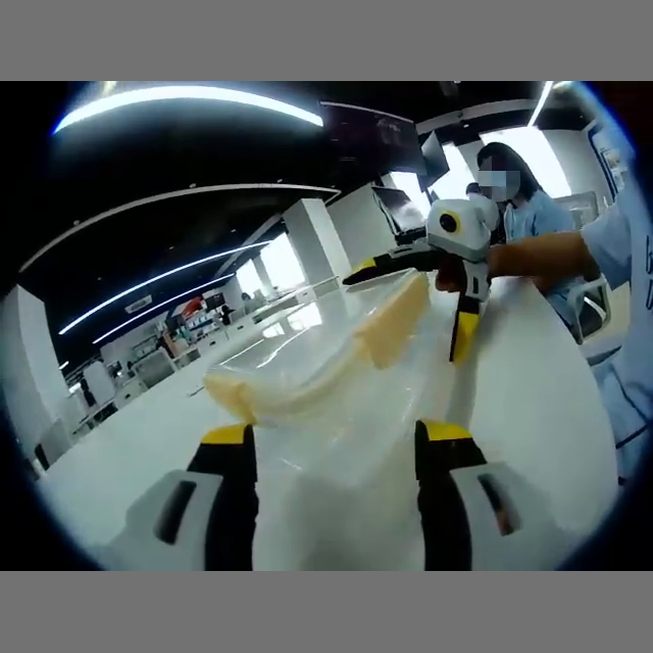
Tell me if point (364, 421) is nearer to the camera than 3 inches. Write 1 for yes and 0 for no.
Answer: 0
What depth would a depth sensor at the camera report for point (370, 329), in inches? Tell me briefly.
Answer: The camera is 5 inches from point (370, 329).
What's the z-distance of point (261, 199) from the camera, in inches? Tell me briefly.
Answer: It's roughly 135 inches from the lens.
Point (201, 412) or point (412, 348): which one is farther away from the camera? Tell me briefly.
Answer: Point (201, 412) is deeper.
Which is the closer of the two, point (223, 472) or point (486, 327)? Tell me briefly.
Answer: The closer one is point (223, 472).
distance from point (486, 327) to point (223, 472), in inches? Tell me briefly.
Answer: Approximately 10 inches.
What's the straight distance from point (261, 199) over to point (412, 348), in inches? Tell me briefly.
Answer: The distance is about 168 inches.
